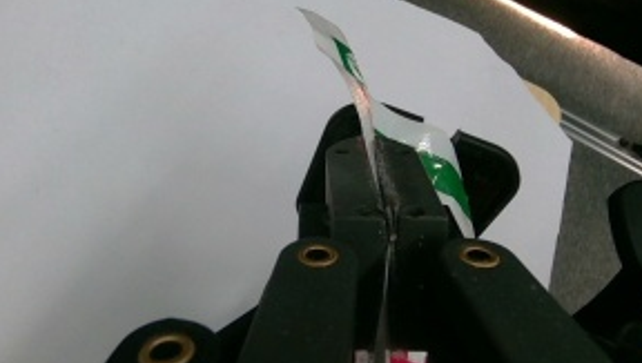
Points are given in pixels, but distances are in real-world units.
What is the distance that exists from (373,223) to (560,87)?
1506 mm

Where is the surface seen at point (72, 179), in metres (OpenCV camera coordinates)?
(-0.151, -0.002, 0.294)

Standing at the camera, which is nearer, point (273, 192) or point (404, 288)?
point (404, 288)

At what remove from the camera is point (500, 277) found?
6.8cm

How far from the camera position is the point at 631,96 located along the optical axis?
143.8 centimetres

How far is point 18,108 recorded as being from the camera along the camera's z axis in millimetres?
307

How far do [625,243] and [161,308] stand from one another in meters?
0.328

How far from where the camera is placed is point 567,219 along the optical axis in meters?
1.188

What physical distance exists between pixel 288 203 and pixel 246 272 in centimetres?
5.2

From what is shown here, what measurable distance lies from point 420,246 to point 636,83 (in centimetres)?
172.3

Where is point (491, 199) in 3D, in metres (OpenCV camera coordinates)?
(0.062, 0.006, 0.175)

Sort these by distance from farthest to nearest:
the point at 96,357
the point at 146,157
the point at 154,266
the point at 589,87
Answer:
the point at 589,87 → the point at 146,157 → the point at 154,266 → the point at 96,357

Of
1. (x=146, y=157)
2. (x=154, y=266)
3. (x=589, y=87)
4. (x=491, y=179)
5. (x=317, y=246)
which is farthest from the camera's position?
(x=589, y=87)

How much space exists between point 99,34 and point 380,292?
1.107ft

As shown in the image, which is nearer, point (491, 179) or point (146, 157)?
point (491, 179)

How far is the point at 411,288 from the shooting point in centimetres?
8.4

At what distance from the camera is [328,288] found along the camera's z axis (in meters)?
0.065

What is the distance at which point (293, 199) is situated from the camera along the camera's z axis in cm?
31.8

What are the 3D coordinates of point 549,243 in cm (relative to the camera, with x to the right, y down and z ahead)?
(16.2, 4.4, 34.5)

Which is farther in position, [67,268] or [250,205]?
[250,205]

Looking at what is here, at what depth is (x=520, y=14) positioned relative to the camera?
1497 millimetres

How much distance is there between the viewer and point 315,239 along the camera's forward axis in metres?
0.076

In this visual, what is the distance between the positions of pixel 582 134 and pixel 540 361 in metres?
1.458
